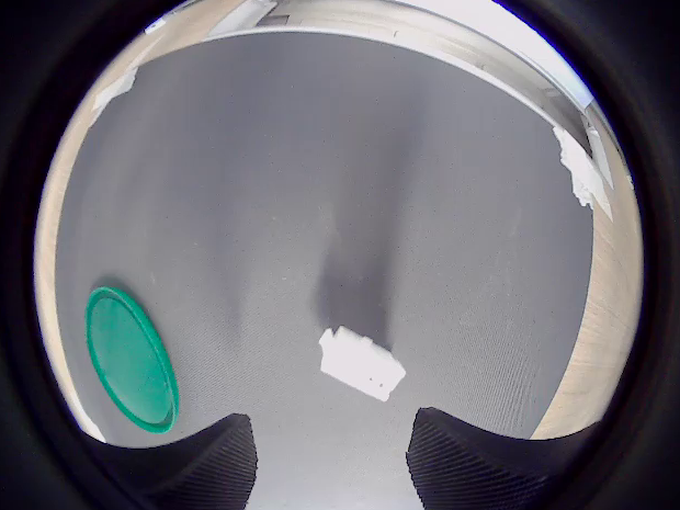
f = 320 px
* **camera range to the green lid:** 10.7cm
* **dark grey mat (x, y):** x=351, y=156
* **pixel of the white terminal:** x=362, y=363
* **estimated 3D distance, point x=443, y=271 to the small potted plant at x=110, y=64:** Small potted plant not found
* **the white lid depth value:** Not found
